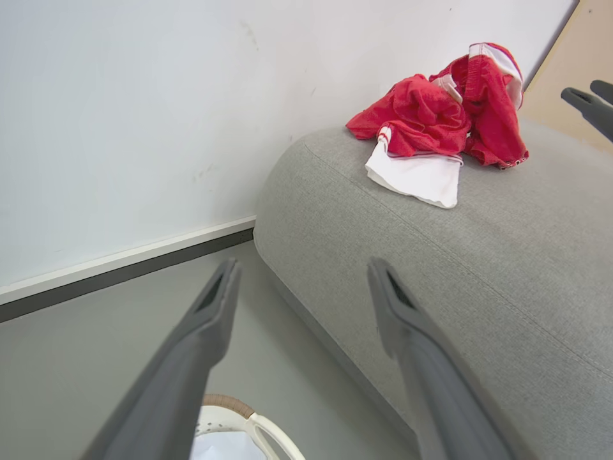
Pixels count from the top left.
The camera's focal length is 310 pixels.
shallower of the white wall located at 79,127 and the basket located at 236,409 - the basket
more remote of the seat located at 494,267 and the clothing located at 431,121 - the clothing
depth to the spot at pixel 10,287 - 441 mm
